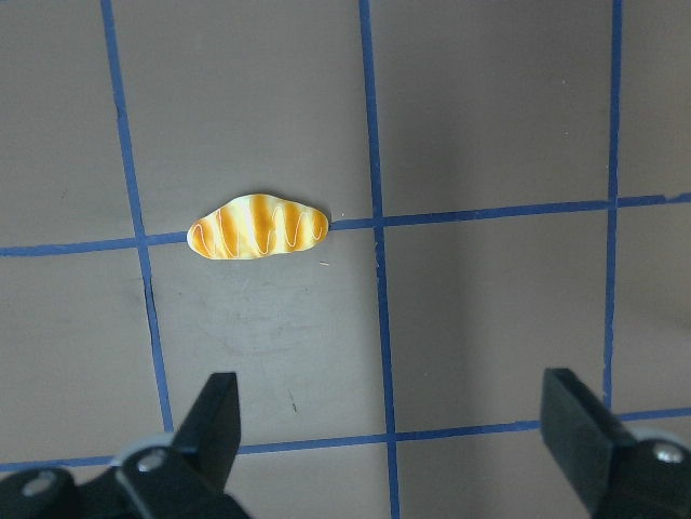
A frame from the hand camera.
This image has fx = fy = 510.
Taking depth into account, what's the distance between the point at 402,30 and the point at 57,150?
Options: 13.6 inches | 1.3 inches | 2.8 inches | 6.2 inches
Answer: 13.6 inches
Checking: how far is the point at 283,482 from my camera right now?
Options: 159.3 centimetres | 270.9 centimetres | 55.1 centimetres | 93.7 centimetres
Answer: 55.1 centimetres
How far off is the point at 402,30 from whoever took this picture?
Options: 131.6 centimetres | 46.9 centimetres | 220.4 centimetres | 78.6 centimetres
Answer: 46.9 centimetres
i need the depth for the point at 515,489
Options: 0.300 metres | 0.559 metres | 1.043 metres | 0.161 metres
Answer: 0.559 metres
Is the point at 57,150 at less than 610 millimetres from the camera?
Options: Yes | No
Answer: Yes
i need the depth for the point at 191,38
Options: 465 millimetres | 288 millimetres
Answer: 465 millimetres
